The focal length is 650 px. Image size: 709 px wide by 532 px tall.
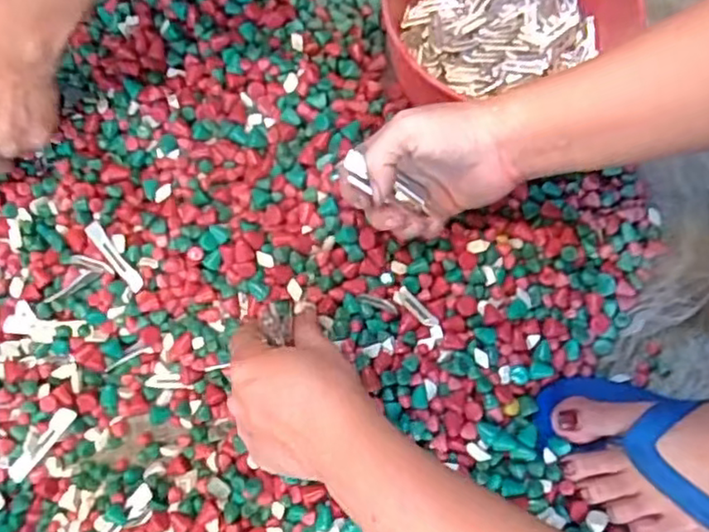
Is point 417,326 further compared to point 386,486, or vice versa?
point 417,326

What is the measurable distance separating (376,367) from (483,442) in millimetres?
90

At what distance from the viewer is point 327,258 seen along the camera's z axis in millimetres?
487

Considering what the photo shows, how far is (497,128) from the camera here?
0.378m

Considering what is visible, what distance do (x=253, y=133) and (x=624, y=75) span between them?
27.5 centimetres

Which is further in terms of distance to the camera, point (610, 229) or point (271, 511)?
point (610, 229)

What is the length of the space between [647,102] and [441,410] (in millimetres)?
234

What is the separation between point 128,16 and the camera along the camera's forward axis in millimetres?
547

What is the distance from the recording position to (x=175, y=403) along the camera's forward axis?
482 mm

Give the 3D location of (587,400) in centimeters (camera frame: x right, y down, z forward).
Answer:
(16.2, 9.4, 45.3)

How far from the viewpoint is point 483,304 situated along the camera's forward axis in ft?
1.555

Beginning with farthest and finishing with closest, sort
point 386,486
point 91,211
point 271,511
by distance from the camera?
point 91,211 → point 271,511 → point 386,486

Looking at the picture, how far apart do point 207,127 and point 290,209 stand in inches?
3.80

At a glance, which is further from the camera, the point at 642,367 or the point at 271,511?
the point at 642,367

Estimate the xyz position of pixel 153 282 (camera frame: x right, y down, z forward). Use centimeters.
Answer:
(-15.0, 1.3, 48.7)

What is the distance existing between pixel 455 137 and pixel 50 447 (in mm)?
357

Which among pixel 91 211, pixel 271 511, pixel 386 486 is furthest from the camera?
pixel 91 211

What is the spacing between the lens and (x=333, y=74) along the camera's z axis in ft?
1.750

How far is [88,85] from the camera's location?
536 mm

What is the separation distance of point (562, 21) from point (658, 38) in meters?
0.209

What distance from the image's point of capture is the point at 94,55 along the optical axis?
0.540 m

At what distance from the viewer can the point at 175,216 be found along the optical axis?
49.8cm

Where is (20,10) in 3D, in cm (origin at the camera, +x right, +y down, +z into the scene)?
(-21.0, -16.1, 41.0)
